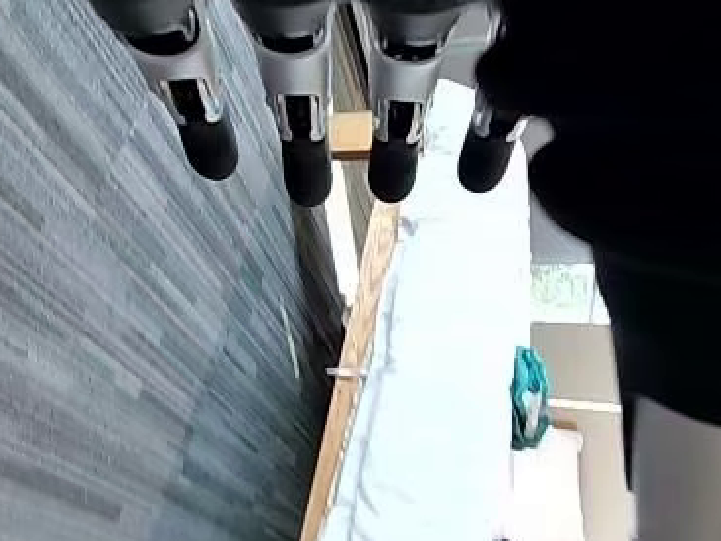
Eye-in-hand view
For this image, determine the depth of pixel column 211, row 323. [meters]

1.104 meters from the camera.

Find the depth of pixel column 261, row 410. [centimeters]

Roughly 127.0 centimeters from the viewpoint.

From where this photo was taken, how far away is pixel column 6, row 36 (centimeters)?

About 74.0 centimeters.

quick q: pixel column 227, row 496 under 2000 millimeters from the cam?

yes

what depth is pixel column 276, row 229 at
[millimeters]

It's 1323 millimeters away.

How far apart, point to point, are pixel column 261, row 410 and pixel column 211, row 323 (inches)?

Just about 10.3 inches.

